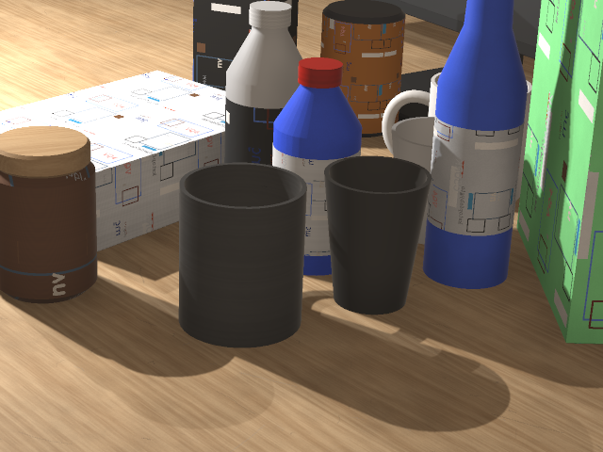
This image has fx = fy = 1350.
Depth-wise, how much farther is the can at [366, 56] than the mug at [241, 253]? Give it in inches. About 14.5 in.
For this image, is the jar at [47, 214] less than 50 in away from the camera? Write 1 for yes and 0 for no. 1
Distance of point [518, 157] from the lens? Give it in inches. About 35.9 in.
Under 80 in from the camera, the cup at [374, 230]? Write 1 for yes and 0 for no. 1
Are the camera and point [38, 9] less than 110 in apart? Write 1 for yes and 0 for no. 1
